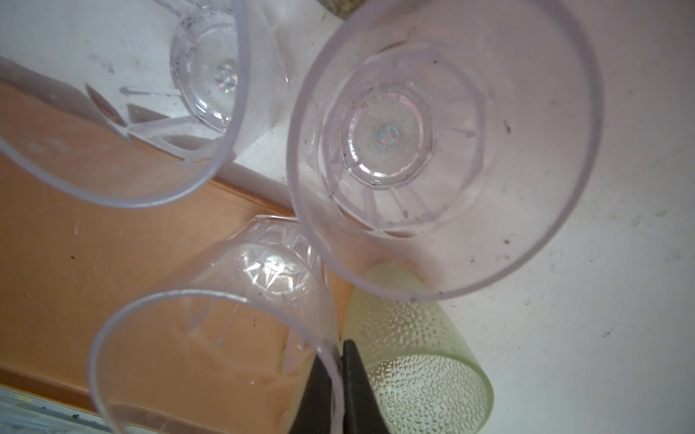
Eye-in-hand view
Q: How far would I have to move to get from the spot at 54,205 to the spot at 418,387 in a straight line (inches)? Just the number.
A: 10.6
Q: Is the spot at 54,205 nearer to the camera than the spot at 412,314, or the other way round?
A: spot at 412,314
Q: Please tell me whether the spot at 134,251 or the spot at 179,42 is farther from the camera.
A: spot at 134,251
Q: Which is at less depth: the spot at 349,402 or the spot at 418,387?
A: spot at 349,402
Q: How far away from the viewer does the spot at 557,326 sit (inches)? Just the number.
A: 7.8
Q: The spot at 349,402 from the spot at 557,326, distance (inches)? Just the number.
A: 8.9
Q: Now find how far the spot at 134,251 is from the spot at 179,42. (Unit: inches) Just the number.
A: 5.5
